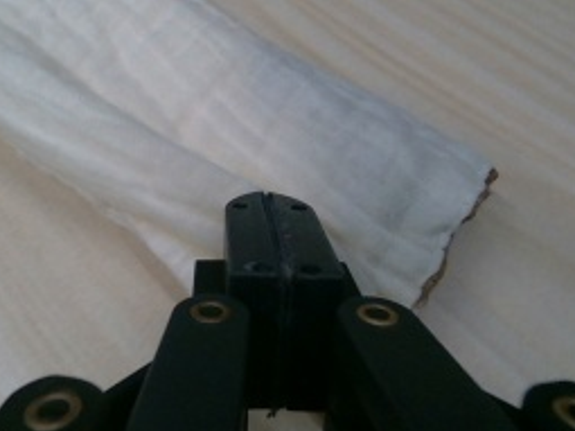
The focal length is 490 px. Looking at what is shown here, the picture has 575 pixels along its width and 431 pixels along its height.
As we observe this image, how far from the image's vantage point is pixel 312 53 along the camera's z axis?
14.6cm

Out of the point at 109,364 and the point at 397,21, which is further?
the point at 397,21

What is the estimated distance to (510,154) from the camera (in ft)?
0.447

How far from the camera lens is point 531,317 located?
119 mm

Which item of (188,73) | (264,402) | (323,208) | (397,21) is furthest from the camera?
(397,21)

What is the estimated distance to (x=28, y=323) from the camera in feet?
0.354

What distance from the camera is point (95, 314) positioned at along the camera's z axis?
110mm

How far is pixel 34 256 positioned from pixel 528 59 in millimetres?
146

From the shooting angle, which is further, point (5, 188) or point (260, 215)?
point (5, 188)

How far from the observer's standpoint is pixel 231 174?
0.104 m

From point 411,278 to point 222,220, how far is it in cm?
3.7

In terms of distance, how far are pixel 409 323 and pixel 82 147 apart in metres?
0.076

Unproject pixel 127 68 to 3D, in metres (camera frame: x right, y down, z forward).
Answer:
(-0.042, -0.039, 0.124)

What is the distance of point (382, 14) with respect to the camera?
0.503 feet

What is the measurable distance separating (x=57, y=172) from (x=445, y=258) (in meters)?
0.085

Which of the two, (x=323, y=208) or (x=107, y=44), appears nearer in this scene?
(x=323, y=208)

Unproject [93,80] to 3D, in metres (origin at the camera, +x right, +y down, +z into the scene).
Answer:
(-0.051, -0.036, 0.121)

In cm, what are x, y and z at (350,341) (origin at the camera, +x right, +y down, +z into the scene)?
(0.8, 1.6, 6.7)

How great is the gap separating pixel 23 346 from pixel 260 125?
74mm

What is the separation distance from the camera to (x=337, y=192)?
0.100 m

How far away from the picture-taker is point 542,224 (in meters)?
0.129

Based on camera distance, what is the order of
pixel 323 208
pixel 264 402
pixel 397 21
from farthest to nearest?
pixel 397 21, pixel 323 208, pixel 264 402
